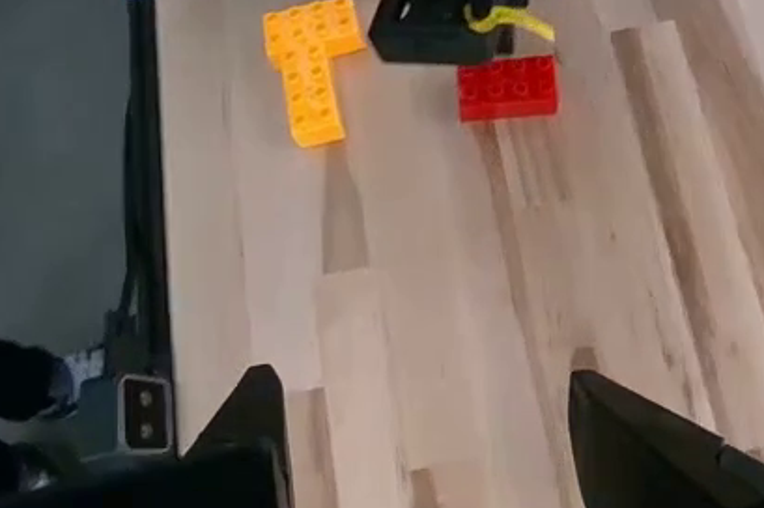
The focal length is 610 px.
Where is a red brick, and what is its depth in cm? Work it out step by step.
Location: (509, 86)
Endpoints: (458, 92), (557, 84)
Apparent size = √((557 − 458)² + (92 − 84)²) = 99 px
Actual size ≈ 6.2 cm
Depth = focal length × actual size ÷ apparent size = 610 × 6.2 ÷ 99 = 38.2 cm
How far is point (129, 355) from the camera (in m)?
0.350
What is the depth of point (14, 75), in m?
1.485
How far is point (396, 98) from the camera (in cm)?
41.2
